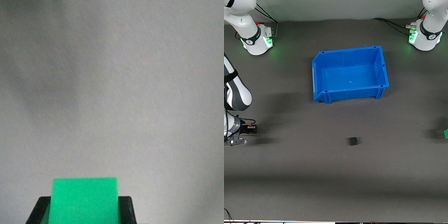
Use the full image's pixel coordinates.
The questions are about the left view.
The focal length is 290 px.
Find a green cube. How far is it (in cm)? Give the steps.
Pixel: (84, 222)
Endpoints: (47, 222), (120, 221)
Apparent span = √((120 − 47)² + (222 − 221)²) = 73 px
True span ≈ 3.5 cm
Depth = focal length × true span ÷ apparent span = 290 × 3.5 ÷ 73 = 13.9 cm
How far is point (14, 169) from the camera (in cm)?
34.6
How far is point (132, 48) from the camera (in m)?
0.22
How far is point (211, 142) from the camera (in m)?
0.34
